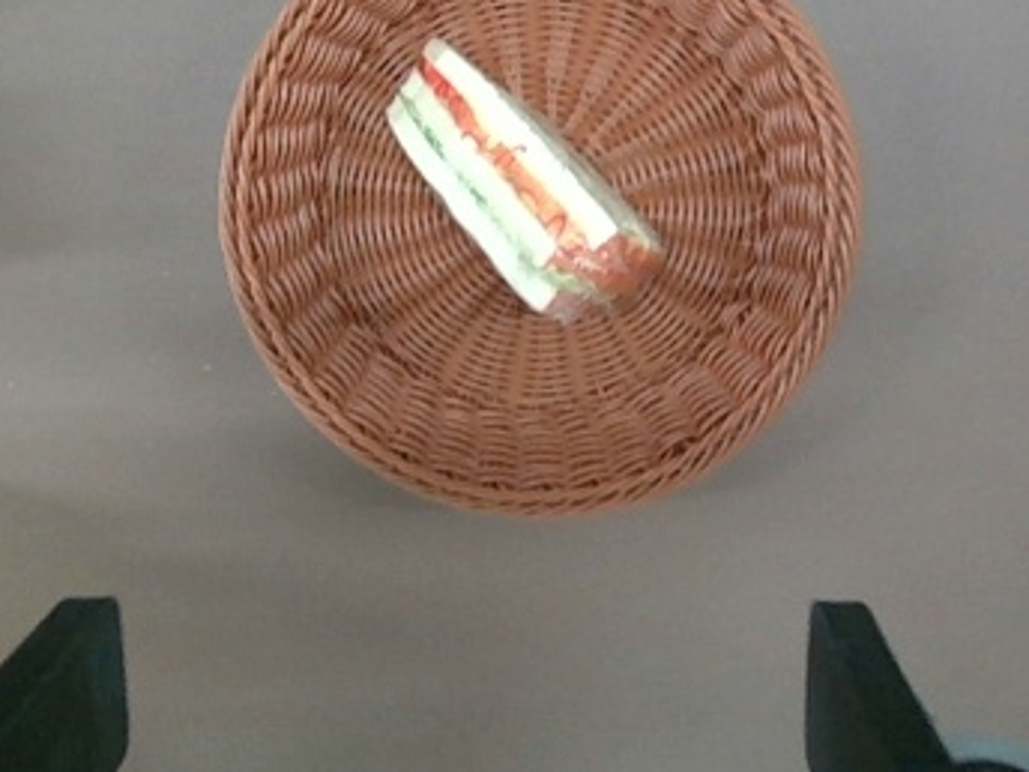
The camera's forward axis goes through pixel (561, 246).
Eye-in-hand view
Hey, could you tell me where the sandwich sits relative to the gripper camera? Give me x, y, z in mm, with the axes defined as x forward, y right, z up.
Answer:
(479, -18, 24)
